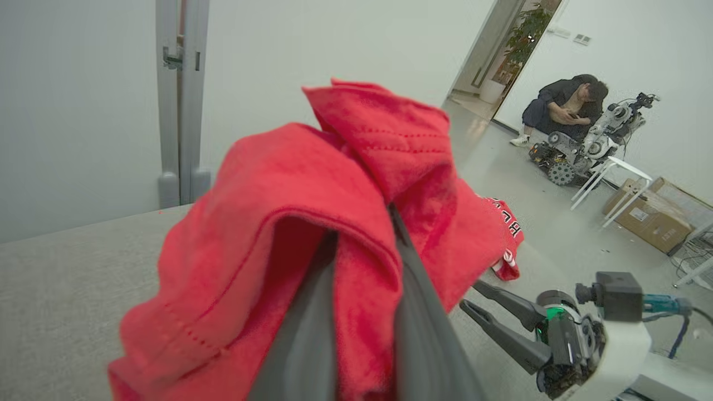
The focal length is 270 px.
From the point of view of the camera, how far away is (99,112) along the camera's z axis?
1.473 ft

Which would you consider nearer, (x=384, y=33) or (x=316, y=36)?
(x=316, y=36)

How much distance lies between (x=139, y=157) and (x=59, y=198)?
0.505 feet

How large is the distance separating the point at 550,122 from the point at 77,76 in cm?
371.0

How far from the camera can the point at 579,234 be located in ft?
6.114

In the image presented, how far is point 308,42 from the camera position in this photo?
2.071 ft

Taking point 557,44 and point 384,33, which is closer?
point 384,33

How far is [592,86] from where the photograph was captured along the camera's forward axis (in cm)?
264.5

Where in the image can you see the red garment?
[312, 223]

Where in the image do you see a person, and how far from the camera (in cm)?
(562, 109), 285.1 cm

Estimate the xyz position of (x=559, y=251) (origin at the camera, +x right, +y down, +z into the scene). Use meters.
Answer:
(1.252, 0.376, 1.640)

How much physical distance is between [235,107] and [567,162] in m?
2.898

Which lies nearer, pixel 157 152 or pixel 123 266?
pixel 123 266

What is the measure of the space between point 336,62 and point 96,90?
503 millimetres

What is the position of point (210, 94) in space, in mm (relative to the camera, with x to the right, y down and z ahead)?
(-306, -202, 557)

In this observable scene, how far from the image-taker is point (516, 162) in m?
2.771

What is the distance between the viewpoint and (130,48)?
427 mm

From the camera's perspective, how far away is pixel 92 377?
0.625 ft

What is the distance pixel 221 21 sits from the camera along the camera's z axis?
49.3cm
